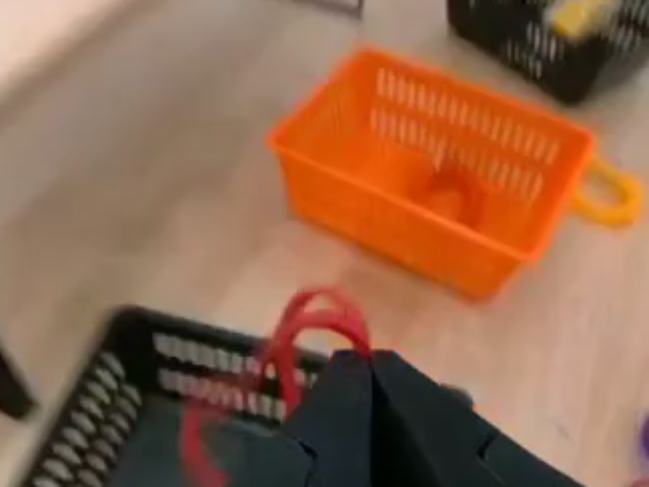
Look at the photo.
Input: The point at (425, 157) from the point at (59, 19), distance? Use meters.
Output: ~0.247 meters
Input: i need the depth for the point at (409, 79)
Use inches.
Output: ~15.9 inches
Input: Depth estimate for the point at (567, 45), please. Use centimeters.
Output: ~45.3 centimeters
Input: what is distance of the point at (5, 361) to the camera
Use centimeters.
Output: ~27.0 centimeters
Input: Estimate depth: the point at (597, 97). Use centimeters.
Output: ~49.0 centimeters
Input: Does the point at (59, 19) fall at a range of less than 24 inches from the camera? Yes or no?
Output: yes
